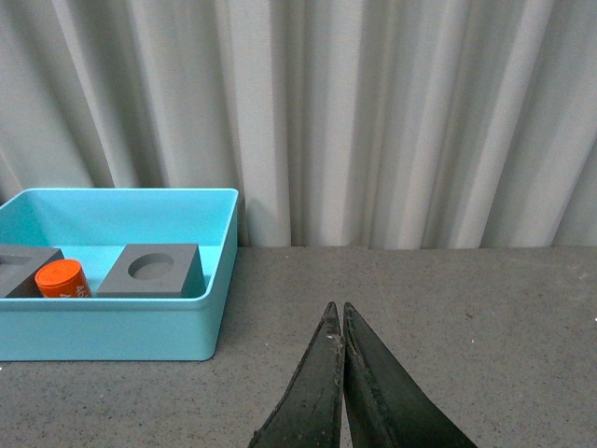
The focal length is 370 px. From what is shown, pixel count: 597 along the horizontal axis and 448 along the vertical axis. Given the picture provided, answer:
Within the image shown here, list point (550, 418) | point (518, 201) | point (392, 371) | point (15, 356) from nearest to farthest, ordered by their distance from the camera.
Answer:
point (392, 371) → point (550, 418) → point (15, 356) → point (518, 201)

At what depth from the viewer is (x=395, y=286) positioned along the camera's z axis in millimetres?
526

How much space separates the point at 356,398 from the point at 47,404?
417 mm

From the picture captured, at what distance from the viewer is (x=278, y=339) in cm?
44.2

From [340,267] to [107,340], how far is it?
1.053ft

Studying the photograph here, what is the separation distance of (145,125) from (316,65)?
266 millimetres

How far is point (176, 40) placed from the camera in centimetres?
46.7

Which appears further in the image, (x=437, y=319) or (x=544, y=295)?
(x=544, y=295)

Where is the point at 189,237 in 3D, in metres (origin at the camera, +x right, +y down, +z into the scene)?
(-0.176, 0.015, 0.598)

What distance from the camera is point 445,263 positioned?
1.875 feet

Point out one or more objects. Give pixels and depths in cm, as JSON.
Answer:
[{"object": "blue box", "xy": [117, 327], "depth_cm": 37.4}, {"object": "orange cylinder", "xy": [62, 278], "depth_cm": 40.7}, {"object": "round-recess cube", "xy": [154, 269], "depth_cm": 44.2}, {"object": "square-recess cube", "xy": [19, 267], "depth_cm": 44.8}]

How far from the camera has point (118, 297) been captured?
1.277ft

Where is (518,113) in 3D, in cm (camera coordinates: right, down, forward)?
(30.7, -16.1, 51.6)

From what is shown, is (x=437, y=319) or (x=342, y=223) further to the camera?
(x=342, y=223)

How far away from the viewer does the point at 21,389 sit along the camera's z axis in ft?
1.25

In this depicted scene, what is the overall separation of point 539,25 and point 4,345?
71.8 centimetres

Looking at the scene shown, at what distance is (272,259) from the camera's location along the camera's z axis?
1.901 ft

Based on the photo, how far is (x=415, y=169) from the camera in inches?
21.37
